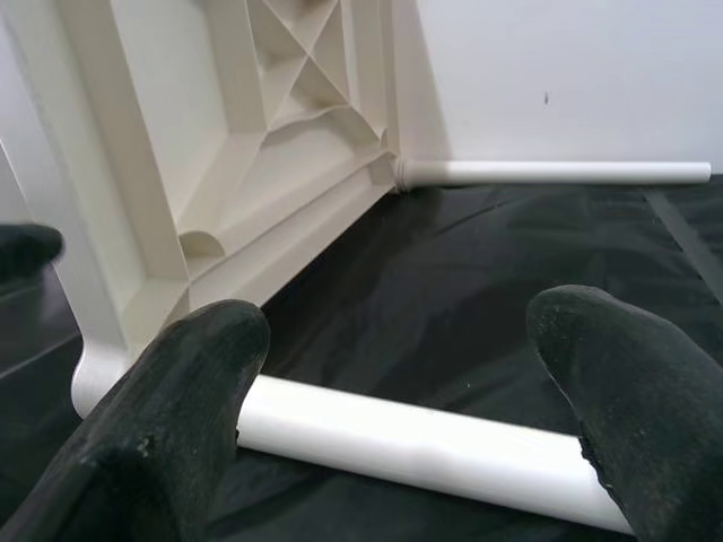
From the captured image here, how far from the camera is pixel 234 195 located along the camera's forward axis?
31.4 cm

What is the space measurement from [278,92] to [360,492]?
28.8 cm

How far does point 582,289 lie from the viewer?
0.091 meters

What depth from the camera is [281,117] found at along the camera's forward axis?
0.385 m

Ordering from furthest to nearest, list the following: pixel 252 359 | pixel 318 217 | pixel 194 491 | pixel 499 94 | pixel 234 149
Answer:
pixel 499 94 > pixel 318 217 > pixel 234 149 > pixel 252 359 > pixel 194 491

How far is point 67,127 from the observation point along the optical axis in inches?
8.55

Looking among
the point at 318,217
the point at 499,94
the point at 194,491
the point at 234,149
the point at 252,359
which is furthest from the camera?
the point at 499,94

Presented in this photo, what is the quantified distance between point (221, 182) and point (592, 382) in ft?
0.932

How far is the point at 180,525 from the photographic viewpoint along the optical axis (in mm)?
64

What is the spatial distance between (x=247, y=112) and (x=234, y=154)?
3.3 centimetres

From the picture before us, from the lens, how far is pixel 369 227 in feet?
1.821

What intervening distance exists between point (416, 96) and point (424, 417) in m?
0.542

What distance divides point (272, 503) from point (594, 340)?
0.182 metres

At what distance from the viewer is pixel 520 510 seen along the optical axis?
194 mm

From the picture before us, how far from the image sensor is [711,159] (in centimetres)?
55.6

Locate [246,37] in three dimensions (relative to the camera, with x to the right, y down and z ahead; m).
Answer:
(-0.078, -0.154, 0.316)

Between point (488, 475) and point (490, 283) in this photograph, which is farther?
point (490, 283)

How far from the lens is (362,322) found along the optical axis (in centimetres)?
34.9

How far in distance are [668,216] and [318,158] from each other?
0.376 meters

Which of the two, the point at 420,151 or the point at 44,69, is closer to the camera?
the point at 44,69

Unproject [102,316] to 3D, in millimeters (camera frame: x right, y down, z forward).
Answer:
(-143, 31, 253)

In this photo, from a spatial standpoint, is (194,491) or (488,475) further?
(488,475)

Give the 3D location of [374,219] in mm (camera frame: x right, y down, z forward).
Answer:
(18, -53, 580)
